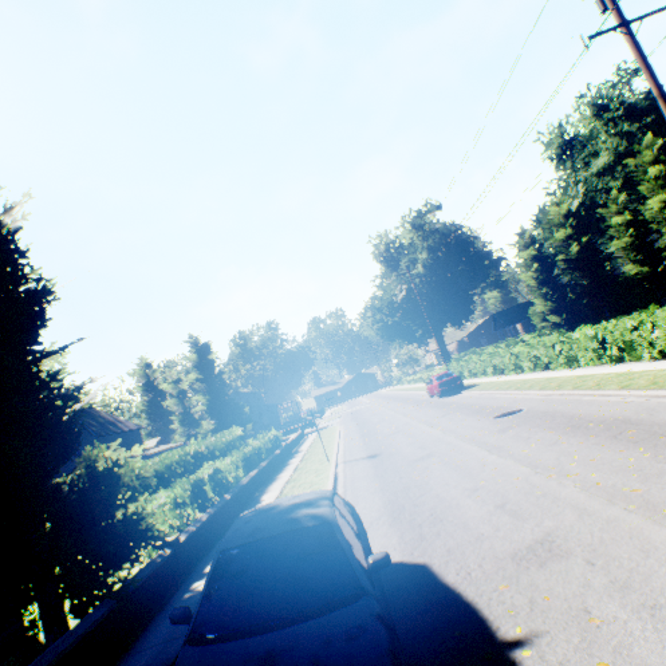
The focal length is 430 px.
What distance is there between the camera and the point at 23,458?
7.25 meters

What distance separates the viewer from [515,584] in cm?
509

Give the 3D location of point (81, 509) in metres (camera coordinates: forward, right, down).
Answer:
(7.28, -4.51, 3.18)

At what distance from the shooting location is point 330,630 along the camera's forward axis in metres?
3.32

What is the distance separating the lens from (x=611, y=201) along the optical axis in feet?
151

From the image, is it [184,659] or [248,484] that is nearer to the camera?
[184,659]

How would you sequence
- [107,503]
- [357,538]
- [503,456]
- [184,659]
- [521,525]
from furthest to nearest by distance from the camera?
[503,456]
[107,503]
[521,525]
[357,538]
[184,659]

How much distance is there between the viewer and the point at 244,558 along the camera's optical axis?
4.33 m

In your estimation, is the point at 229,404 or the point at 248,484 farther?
the point at 229,404

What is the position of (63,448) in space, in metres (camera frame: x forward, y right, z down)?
(8.05, -5.33, 2.29)

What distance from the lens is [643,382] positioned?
13042mm

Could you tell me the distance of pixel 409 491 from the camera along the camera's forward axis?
410 inches

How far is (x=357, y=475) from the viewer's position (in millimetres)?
14469

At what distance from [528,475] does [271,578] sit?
6484mm

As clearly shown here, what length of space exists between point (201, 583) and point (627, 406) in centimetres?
1105

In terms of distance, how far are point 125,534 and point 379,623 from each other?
6.46 metres

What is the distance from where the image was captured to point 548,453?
9669 mm

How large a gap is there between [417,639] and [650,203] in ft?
177

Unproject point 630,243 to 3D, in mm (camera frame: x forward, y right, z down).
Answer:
(45091, 29345, -8796)

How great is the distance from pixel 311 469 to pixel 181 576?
30.9 ft

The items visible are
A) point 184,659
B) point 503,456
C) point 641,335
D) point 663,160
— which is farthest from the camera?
point 663,160

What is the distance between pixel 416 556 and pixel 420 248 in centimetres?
5353

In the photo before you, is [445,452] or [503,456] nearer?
[503,456]
